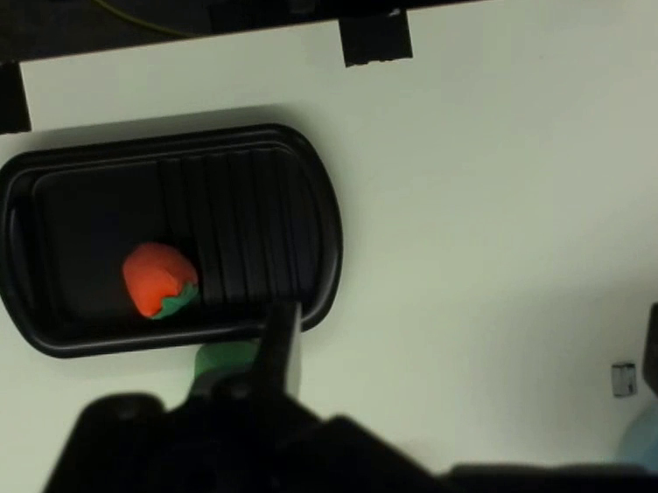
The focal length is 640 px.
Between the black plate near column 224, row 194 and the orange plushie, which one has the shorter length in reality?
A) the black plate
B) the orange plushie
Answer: B
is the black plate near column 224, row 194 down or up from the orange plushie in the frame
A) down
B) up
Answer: B
